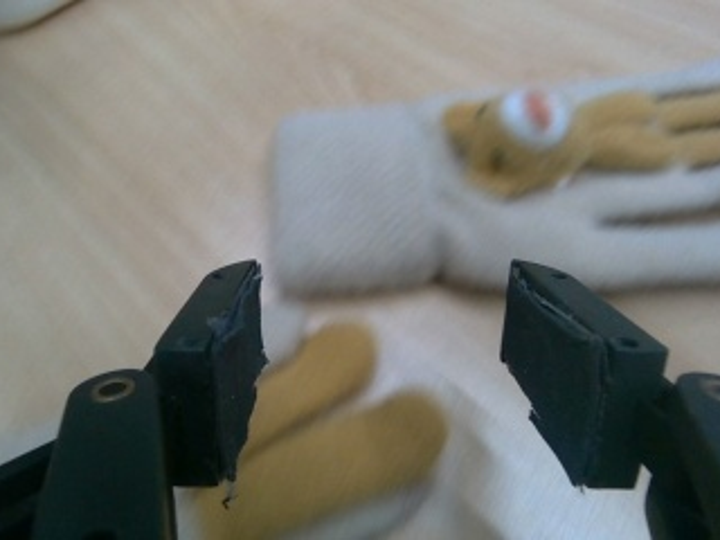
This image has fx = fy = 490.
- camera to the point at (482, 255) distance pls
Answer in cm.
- about 16.3 cm
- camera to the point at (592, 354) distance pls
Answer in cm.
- about 7.2 cm
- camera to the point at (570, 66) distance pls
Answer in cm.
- about 21.1 cm
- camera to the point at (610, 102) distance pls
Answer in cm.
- about 19.1 cm
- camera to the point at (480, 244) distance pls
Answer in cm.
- about 16.6 cm
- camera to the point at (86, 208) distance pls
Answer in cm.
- about 19.0 cm
